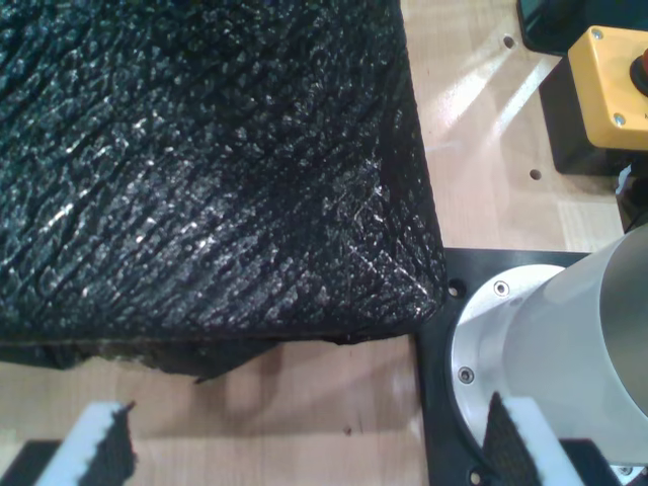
Depth estimate for pixel 489,224, please. 37.1 cm
What is the depth value of pixel 568,390? 24.4 cm
Please report how much more distance separates the camera from pixel 532,92 than from pixel 83,307. 20.4 cm
Of pixel 592,171 and pixel 177,48, which one is farther from the camera? pixel 592,171
How far away does pixel 21,79 sit from the point where this was shot? 23.7 cm
